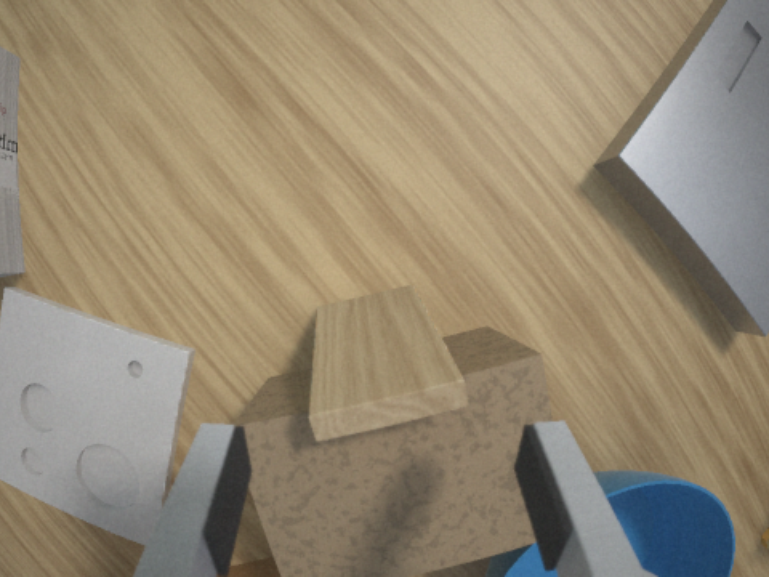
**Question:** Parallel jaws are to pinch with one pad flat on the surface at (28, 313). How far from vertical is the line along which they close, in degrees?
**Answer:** about 0°

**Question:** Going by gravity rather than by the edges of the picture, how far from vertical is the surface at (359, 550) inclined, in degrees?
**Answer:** about 90°

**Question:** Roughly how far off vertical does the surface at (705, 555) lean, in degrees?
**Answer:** about 16°

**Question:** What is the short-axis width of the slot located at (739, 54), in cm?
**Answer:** about 1.3 cm

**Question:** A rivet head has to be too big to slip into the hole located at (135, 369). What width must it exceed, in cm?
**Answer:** about 0.8 cm

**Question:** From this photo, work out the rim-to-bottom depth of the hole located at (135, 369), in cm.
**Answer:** about 0.5 cm

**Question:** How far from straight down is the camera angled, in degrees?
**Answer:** about 4°

